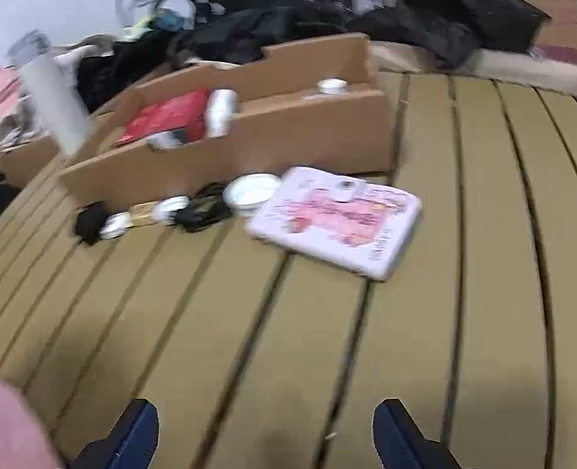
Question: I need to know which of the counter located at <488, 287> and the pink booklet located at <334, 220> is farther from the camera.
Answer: The pink booklet

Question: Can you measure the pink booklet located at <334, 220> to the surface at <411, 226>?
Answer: 5.5 centimeters

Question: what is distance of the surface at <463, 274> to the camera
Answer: 22.0 centimeters

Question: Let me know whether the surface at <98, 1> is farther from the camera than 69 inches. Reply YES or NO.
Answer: NO

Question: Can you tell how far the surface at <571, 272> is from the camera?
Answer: 20.0 centimeters

